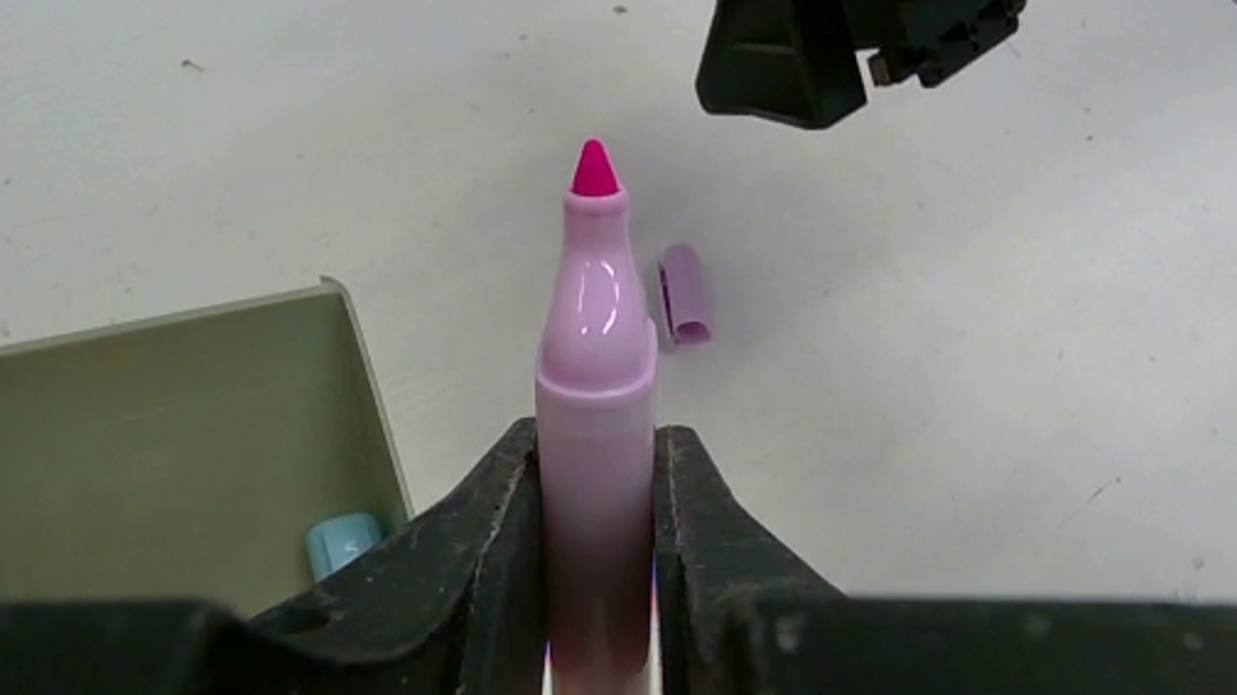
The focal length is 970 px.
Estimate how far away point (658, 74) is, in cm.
47.9
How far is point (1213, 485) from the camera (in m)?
0.444
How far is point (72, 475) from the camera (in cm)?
27.7
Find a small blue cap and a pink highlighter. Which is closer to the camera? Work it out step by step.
Small blue cap: pixel (335, 539), depth ≈ 30.9 cm
Pink highlighter: pixel (597, 347), depth ≈ 11.1 cm
Comparison: 11.1 < 30.9
Closer: pink highlighter
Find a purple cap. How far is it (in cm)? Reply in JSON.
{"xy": [685, 293], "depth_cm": 42.5}
